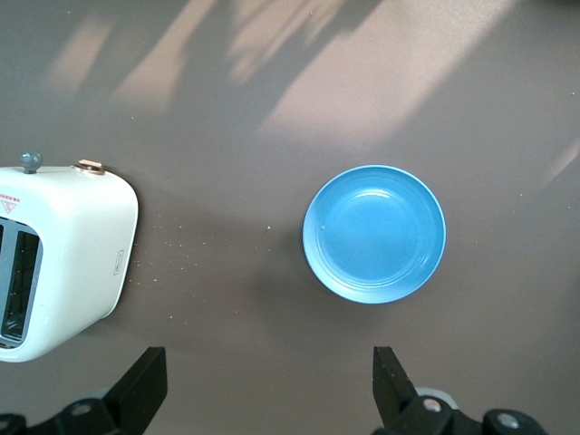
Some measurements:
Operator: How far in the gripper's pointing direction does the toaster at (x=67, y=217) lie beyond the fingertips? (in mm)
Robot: About 221 millimetres, forward only.
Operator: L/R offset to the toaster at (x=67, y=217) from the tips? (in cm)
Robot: 23.7 centimetres to the left, roughly.
